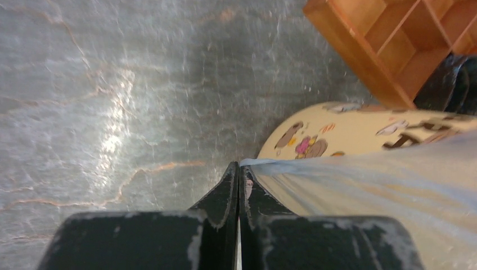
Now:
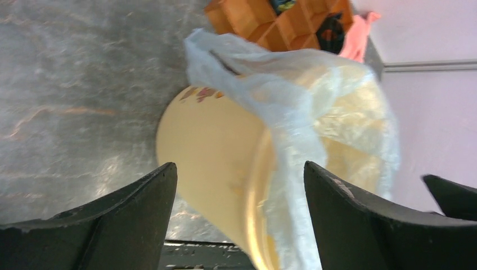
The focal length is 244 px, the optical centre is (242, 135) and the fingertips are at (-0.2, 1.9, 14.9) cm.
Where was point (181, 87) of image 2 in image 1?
[279, 119]
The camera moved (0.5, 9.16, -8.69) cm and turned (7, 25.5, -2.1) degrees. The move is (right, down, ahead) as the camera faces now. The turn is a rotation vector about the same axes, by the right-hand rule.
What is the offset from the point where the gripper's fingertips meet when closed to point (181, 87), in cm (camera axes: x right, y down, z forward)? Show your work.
In image 1: (279, 119)
Lens distortion: small
Without the rotation = (279, 119) rotated by (-7, -25.5, 2.1) degrees = (168, 149)
Parallax in y = 149 - 87 = 62 px
Pixels from centre = 149 - 135 = 14 px
Depth = (focal length * move down - pixels from centre * move ahead) / parallax = (244 * 9.16 - 14 * (-8.69)) / 62 = (2235.04 - (-121.66)) / 62 = 2356.7 / 62 = 38.0 cm
Right of the camera = (x - centre x) * depth / focal length = (181 - 242) * 38.0 / 244 = -9.5 cm
Down from the camera = (y - centre y) * depth / focal length = (87 - 135) * 38.0 / 244 = -7.5 cm
From the fingertips = (right, down, depth) - fingertips = (-9.5, -7.5, 38.0) - (-0.2, 1.9, 14.9) = (-9.3, -9.4, 23.1) cm
Between the fingers? no
